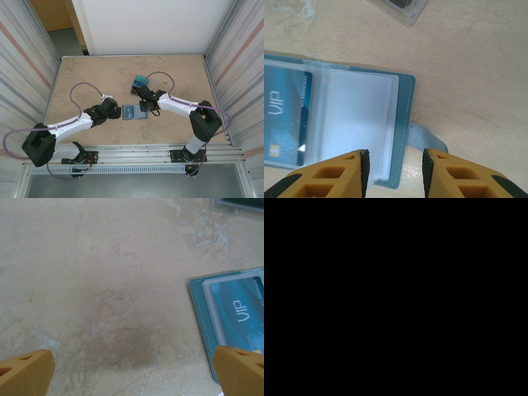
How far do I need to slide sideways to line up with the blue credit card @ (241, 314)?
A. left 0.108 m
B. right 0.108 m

B

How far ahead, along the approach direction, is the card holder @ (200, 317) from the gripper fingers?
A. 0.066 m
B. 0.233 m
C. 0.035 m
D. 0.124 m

A

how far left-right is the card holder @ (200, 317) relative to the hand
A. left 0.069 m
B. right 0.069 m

B

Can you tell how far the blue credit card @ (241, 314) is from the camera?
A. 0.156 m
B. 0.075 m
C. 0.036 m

A

